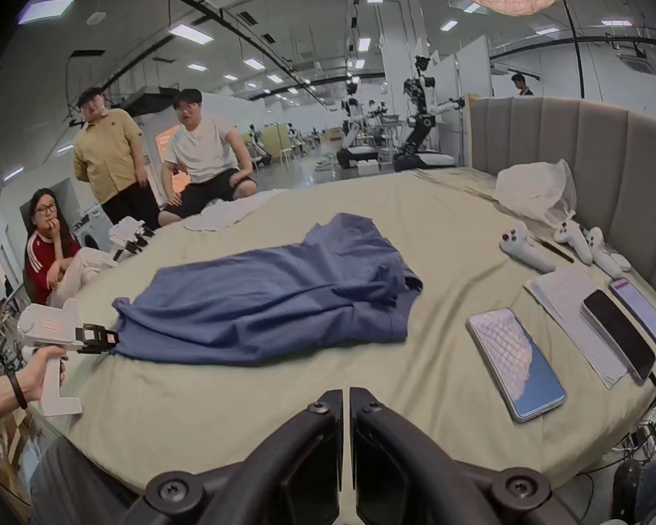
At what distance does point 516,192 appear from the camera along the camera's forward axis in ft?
1.657

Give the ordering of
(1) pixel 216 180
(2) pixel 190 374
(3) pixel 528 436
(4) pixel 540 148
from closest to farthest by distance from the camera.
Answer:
(3) pixel 528 436
(2) pixel 190 374
(4) pixel 540 148
(1) pixel 216 180

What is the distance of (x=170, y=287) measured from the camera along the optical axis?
0.514m

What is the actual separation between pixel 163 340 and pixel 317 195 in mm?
732

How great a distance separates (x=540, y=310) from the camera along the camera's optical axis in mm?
247

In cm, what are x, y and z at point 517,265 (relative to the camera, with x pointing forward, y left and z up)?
(34.2, -33.6, 0.3)

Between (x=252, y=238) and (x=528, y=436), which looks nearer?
(x=528, y=436)

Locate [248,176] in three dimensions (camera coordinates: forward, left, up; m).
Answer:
(1.468, 0.523, 0.564)

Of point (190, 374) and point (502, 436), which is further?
point (190, 374)

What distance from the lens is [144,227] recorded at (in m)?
1.104

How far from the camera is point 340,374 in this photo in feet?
0.823

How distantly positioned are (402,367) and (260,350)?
176mm

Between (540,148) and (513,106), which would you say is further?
(513,106)

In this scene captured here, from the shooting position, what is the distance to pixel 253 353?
292 millimetres

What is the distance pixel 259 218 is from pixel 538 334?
0.819 m

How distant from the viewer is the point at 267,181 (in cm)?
452.7

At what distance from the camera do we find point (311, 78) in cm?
589.7

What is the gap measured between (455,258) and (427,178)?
619 mm

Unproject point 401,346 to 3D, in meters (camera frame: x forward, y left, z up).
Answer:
(0.265, -0.087, -0.099)

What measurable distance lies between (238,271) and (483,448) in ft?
1.668

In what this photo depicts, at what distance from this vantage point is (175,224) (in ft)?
3.863

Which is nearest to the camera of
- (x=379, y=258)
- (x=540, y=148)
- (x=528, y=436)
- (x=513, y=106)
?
(x=528, y=436)

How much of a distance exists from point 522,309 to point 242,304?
0.431m
